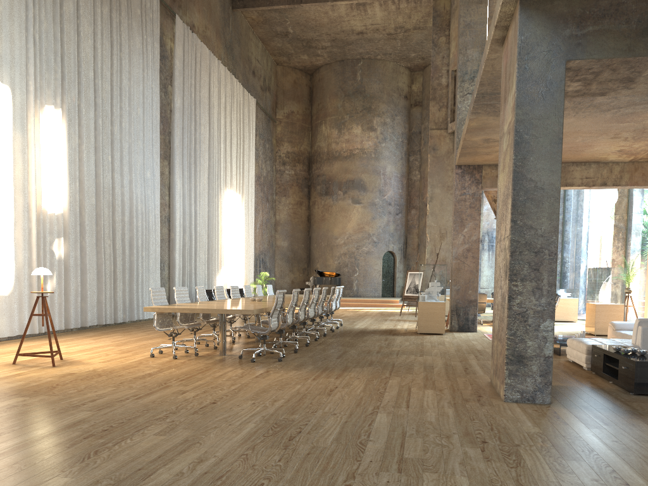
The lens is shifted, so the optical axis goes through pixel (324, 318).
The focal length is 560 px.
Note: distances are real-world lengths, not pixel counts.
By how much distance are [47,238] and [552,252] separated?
9.34m

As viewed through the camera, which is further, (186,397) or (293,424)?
(186,397)

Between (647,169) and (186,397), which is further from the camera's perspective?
(647,169)

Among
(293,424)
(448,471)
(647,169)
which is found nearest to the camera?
(448,471)

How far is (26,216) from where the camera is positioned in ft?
33.5

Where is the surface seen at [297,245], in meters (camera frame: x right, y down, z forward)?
(-1.37, -3.71, 28.26)

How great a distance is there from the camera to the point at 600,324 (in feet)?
41.0

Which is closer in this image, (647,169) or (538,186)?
(538,186)

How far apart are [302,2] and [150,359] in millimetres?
17334

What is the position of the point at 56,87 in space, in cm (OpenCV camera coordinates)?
(-522, -452, 1087)

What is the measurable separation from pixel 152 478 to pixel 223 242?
17375 mm

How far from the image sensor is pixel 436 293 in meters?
23.8

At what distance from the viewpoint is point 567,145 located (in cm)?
1084

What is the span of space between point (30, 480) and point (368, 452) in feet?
6.87

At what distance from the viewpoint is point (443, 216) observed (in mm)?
19679

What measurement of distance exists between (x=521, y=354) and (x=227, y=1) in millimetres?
19821

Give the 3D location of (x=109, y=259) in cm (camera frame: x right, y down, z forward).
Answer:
(-496, -135, 1284)

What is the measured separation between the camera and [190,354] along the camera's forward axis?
8.60 m

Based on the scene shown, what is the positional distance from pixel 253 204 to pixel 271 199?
3.36 meters

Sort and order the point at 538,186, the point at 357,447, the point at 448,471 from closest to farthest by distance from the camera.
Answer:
the point at 448,471 < the point at 357,447 < the point at 538,186

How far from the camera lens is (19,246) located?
10.0 metres

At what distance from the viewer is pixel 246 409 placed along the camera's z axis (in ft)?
16.5

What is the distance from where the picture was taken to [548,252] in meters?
5.34
